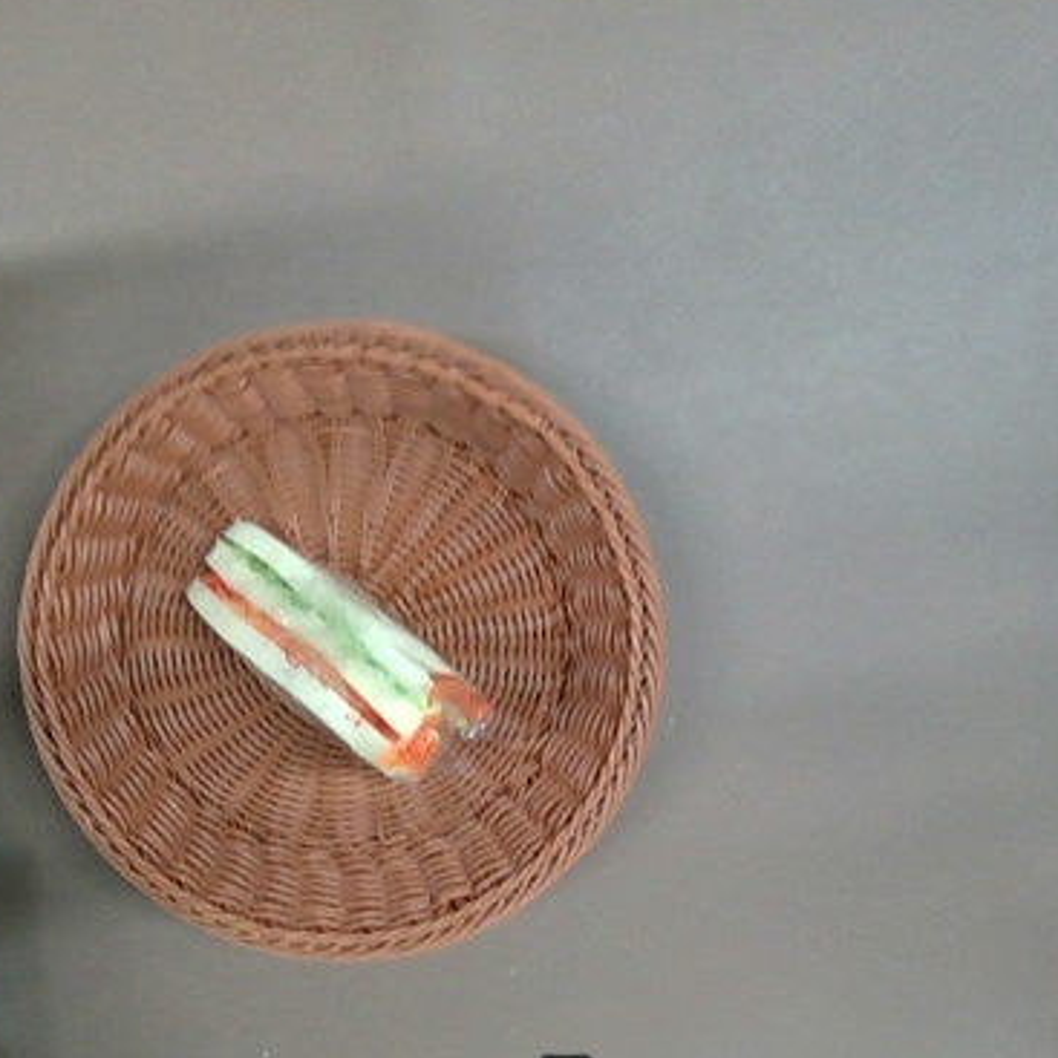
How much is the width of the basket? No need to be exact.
The estimated width of the basket is 294 mm.
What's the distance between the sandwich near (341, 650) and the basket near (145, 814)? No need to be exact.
The distance separating the sandwich and the basket is roughly 150 mm.
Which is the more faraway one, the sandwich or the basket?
Given the sandwich and the basket, the farther one from the lens is the basket.
